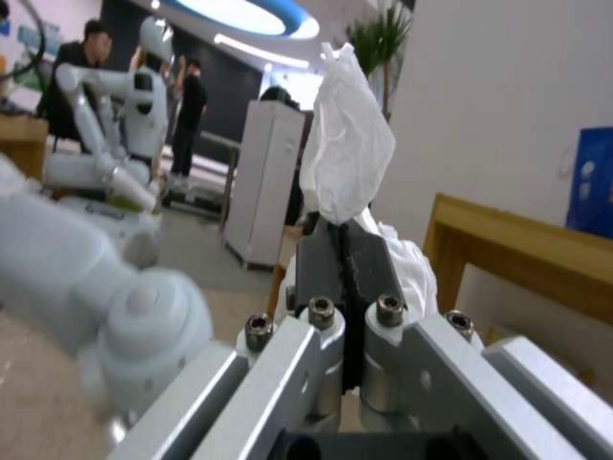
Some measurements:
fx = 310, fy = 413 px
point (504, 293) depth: 169.3 centimetres
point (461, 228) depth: 145.5 centimetres
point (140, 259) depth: 199.5 centimetres
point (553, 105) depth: 156.5 centimetres
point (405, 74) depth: 234.7 centimetres
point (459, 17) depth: 205.0 centimetres
